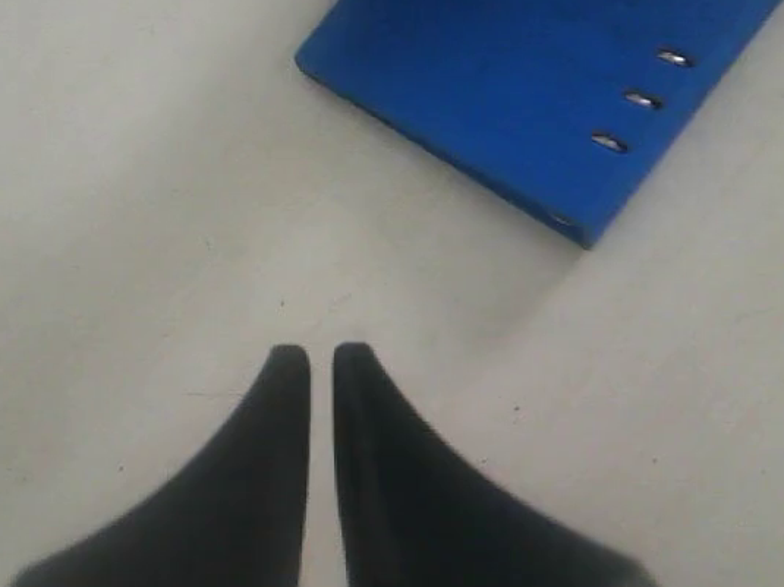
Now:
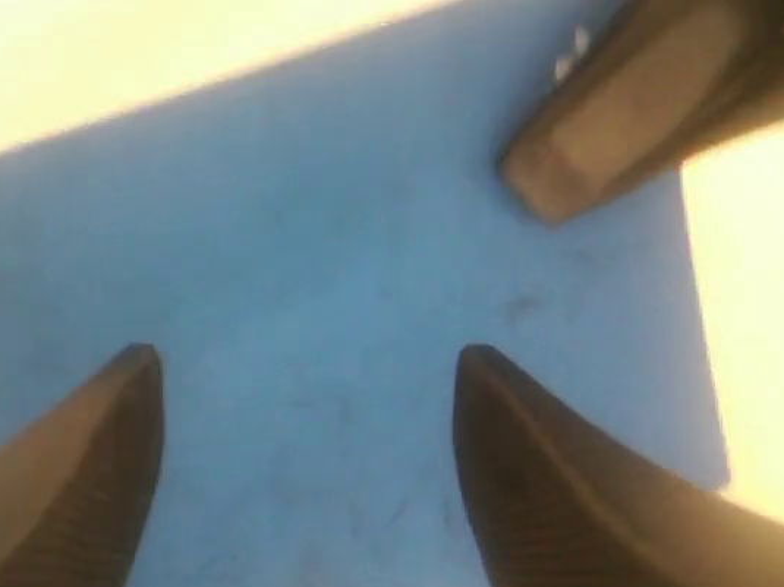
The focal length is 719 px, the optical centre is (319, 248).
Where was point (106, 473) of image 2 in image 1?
on the gripper
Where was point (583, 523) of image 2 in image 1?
on the gripper
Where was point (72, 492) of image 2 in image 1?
on the gripper
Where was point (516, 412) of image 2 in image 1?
on the gripper
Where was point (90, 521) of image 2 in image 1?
on the gripper
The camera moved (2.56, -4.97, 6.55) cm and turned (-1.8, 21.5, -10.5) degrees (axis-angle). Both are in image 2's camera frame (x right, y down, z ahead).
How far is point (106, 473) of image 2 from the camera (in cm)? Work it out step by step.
Match in image 1: it moves with the camera, so can't triangulate
Depth by eye ≈ 9.2 cm
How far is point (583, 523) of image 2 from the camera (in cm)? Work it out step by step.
Match in image 1: it moves with the camera, so can't triangulate
Depth by eye ≈ 7.2 cm
